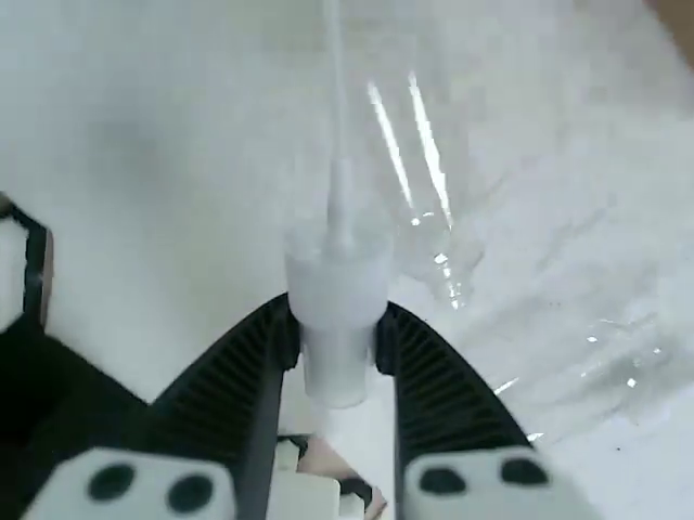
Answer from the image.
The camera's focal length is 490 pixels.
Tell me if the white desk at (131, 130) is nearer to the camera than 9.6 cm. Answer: No
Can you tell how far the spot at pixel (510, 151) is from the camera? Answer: 20.2 cm
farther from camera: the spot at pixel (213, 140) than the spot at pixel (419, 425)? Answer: Yes
